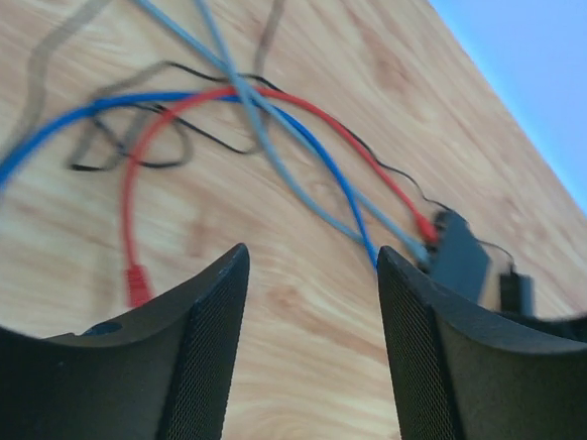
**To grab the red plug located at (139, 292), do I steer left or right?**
left

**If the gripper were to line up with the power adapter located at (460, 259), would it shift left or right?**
right

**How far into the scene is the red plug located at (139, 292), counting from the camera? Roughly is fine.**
23 cm

